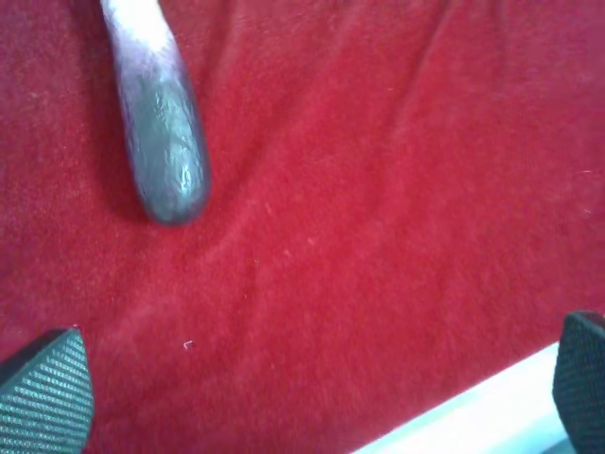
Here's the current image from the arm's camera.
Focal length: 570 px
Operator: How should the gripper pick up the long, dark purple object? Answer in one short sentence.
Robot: Grip it gently across its narrow width, since its smooth, shiny surface may be slippery.
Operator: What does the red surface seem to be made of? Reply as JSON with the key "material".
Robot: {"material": "fabric"}
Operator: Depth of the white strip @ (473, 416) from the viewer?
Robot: 38.7 cm from the camera.
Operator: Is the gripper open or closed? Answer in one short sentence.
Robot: The gripper is open, with its two fingers set wide apart.
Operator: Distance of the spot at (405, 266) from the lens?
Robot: Roughly 38.5 cm from the viewpoint.
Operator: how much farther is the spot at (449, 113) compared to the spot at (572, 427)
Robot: 27.2 cm behind.
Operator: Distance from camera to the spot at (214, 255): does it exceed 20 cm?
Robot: Yes
